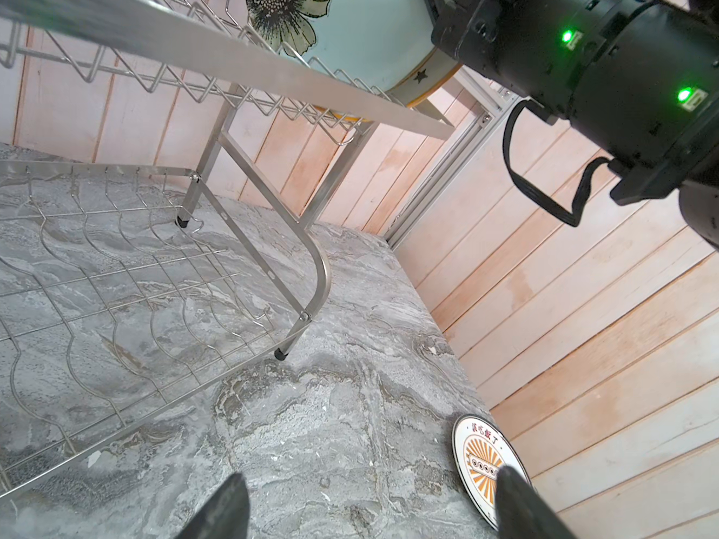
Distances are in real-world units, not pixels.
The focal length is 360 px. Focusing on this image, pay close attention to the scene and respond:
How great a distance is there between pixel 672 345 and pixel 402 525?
49.2 cm

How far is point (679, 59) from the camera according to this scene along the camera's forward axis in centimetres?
13.4

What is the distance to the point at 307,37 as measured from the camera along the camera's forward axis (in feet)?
0.937

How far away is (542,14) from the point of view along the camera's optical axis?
16.3 cm

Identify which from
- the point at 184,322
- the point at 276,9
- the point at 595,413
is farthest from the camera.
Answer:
the point at 595,413

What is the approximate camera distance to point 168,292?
1.420 feet

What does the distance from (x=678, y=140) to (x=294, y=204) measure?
0.636 meters

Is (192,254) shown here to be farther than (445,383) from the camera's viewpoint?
No

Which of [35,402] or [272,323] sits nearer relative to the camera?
[35,402]

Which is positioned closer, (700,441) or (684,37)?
(684,37)

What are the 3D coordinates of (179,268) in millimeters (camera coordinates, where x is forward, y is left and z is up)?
(467, 224, 0)

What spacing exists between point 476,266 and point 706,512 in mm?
505

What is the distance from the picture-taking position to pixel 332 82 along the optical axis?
144 mm

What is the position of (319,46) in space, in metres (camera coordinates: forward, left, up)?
(0.288, 0.030, 0.162)

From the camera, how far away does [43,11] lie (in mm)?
73

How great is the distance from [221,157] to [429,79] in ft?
1.333

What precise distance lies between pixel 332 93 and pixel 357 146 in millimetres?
221

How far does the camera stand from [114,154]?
506mm

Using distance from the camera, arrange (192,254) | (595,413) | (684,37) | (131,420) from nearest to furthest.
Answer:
1. (684,37)
2. (131,420)
3. (192,254)
4. (595,413)

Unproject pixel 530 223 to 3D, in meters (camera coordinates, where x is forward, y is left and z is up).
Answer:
(0.703, -0.338, 0.084)

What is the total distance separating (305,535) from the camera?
0.344 m

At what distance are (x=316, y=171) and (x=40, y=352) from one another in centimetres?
48.2

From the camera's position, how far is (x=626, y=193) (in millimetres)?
162
